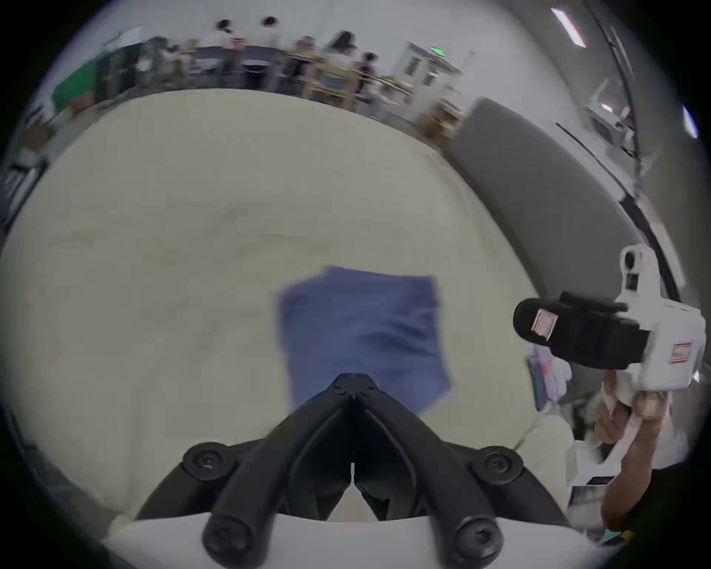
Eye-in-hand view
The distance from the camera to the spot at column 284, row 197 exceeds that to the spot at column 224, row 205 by 6.0 centimetres.
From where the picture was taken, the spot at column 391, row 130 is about 97.5 centimetres away.
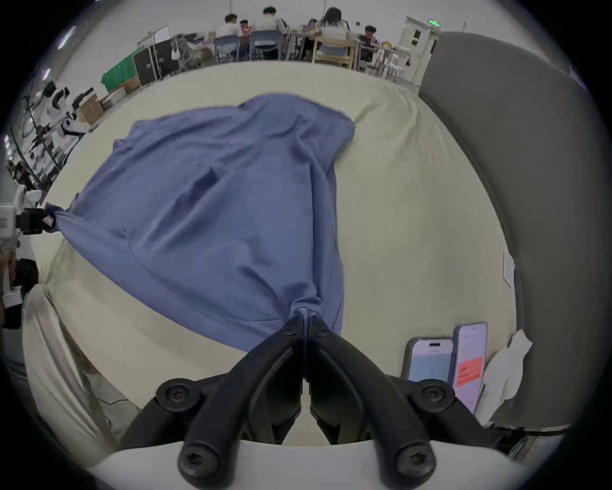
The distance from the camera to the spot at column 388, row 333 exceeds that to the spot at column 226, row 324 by 3.8 centimetres.
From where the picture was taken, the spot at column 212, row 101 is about 38.0 centimetres away.
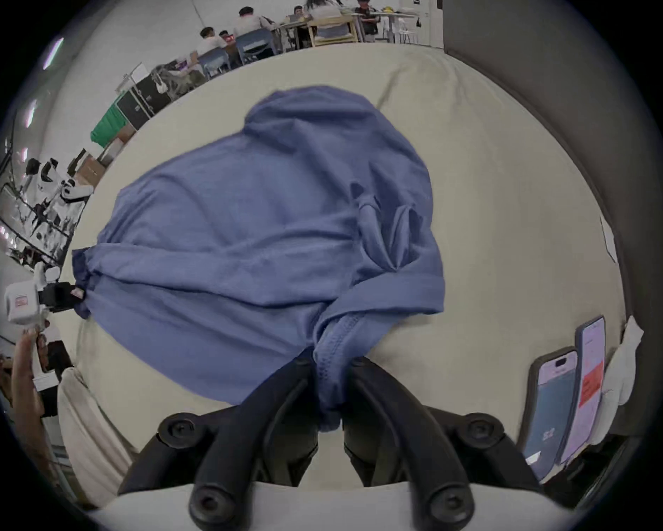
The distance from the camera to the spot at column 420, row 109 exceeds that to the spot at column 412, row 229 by 4.3 centimetres.
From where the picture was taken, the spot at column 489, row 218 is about 14.8 centimetres away.
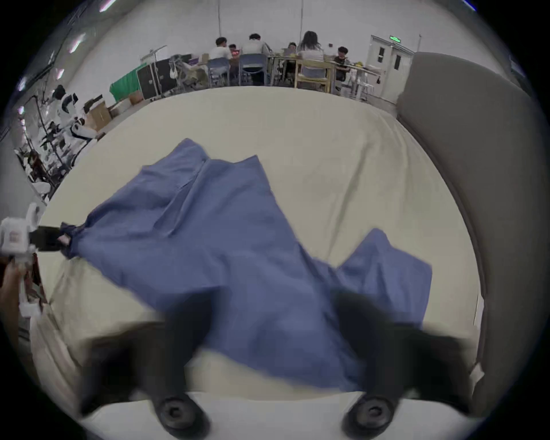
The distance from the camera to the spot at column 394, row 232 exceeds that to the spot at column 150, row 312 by 8.7 centimetres.
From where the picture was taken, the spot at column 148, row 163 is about 35.2 centimetres away.
